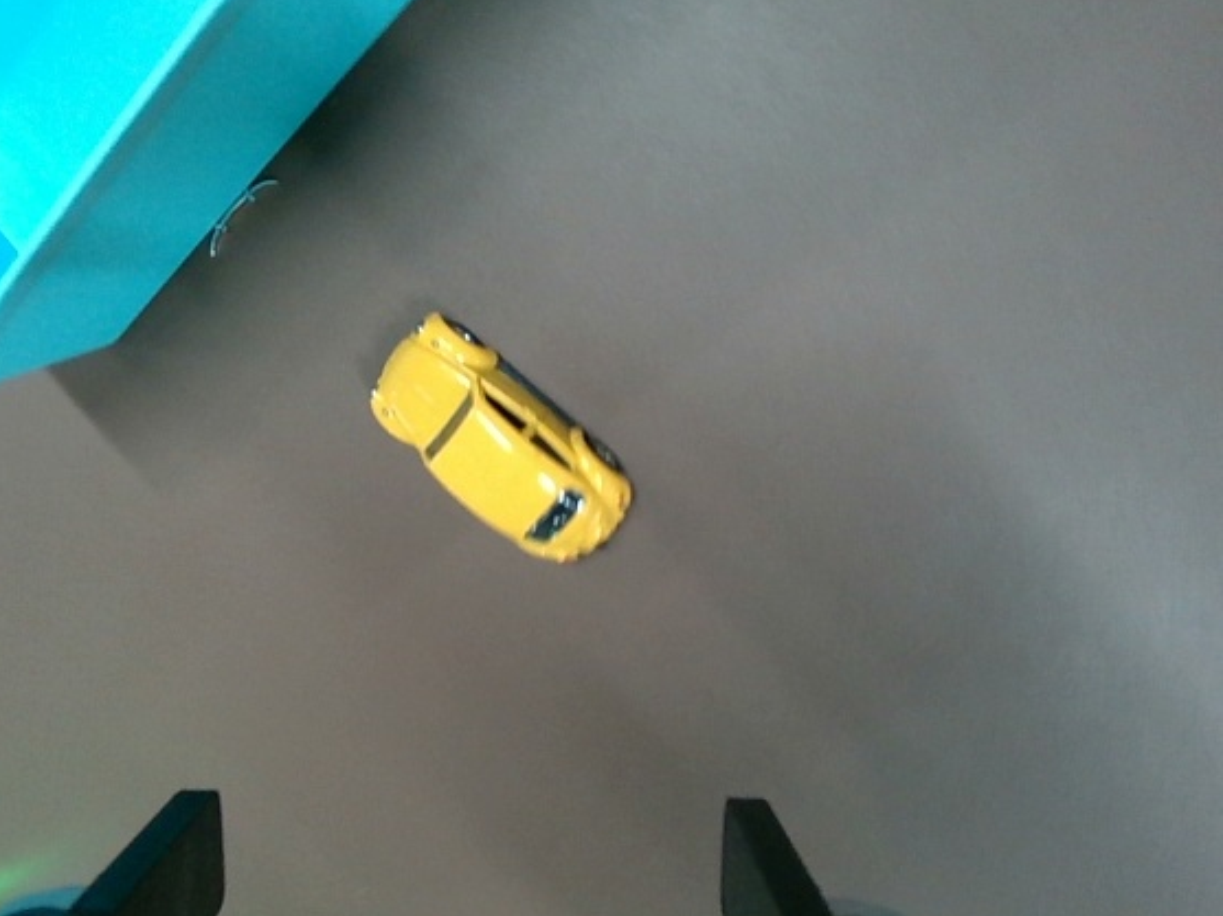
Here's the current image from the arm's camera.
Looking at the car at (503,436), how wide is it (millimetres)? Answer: approximately 51mm
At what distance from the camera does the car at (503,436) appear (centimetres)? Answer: approximately 30.1cm
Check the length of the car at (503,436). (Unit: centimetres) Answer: approximately 10.5cm
